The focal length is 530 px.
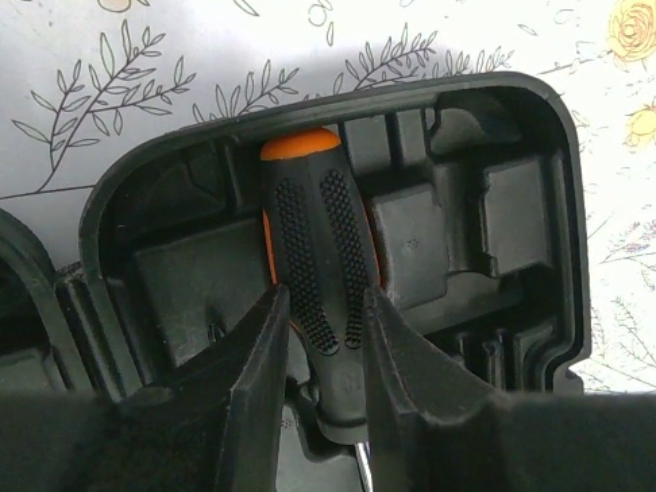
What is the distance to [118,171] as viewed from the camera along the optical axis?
131mm

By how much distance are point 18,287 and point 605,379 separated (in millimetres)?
242

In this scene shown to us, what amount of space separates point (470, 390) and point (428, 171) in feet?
0.314

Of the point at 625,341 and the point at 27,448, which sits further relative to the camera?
the point at 625,341

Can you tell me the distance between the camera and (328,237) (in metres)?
0.148

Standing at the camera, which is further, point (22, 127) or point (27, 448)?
point (22, 127)

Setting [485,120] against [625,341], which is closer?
[485,120]

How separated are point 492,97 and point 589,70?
0.195 feet

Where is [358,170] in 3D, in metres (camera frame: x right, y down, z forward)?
(0.009, -0.022, 0.154)

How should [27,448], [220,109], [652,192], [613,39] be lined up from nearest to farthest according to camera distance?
[27,448]
[220,109]
[613,39]
[652,192]

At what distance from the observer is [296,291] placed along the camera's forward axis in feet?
0.501

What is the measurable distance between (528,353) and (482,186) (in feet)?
0.225

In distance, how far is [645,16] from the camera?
18.9cm

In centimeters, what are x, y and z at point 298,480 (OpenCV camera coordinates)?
(-1.0, 7.9, 17.8)

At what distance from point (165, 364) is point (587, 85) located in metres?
0.175

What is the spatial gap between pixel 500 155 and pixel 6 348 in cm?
15.2

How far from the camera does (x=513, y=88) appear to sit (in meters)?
0.150

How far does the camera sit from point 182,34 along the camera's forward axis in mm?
145

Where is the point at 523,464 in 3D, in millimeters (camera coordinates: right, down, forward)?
(13, 14, 35)

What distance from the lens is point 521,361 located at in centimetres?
18.8

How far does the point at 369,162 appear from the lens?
15.5cm

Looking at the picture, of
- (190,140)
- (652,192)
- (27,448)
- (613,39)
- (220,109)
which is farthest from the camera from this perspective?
(652,192)

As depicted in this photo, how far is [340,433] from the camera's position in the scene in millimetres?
170
